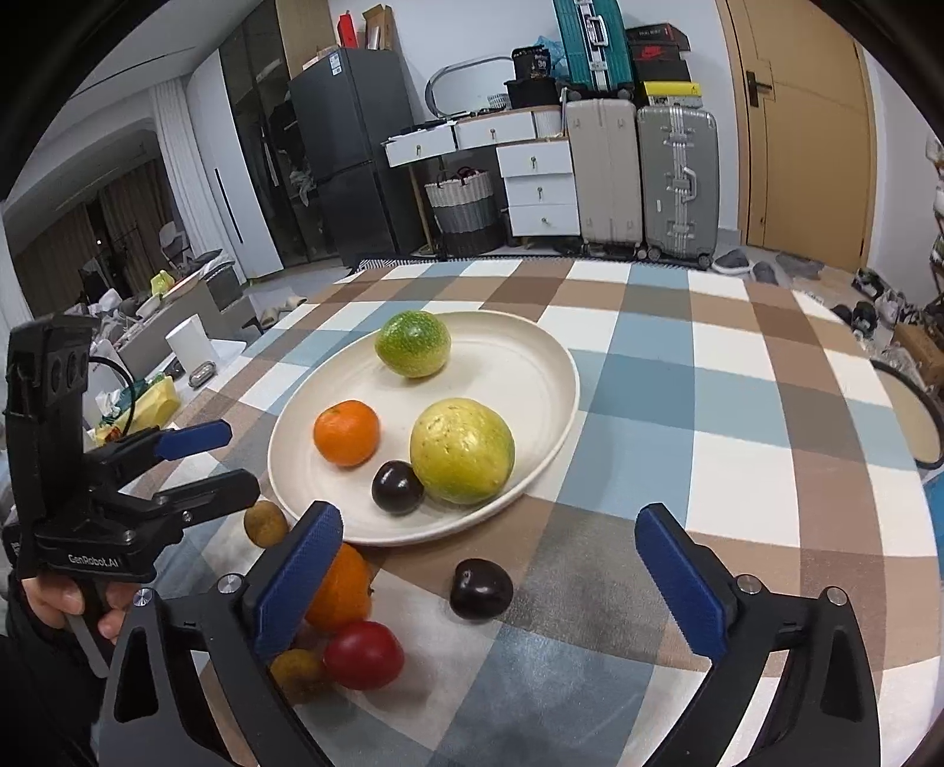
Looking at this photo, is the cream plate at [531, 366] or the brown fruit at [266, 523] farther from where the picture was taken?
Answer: Between the brown fruit at [266, 523] and the cream plate at [531, 366], the one that lies farther from the camera is the cream plate.
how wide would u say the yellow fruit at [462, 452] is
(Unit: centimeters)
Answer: The physical width of the yellow fruit at [462, 452] comes out to 5.2 cm.
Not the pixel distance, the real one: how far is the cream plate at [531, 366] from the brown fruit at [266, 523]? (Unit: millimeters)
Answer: As the crow flies, the cream plate at [531, 366] to the brown fruit at [266, 523] is 206 mm.
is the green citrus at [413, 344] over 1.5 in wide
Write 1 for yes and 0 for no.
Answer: 1
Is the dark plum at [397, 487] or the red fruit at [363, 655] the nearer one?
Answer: Of the two, the dark plum at [397, 487] and the red fruit at [363, 655], the one nearest the camera is the red fruit.
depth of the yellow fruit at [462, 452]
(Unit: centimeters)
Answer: The distance from the camera to the yellow fruit at [462, 452] is 16.2 cm.
